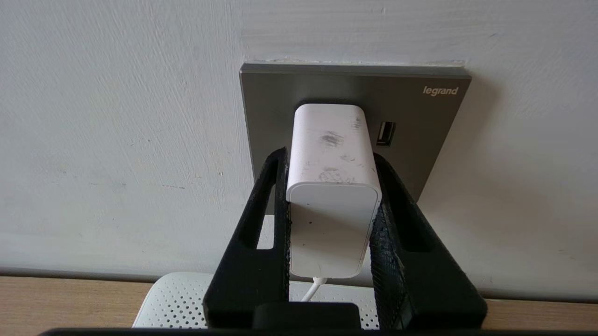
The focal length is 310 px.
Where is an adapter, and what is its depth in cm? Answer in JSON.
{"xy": [332, 186], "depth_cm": 9.3}
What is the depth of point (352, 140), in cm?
10.6
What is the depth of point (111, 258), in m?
0.235
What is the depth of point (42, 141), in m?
0.154
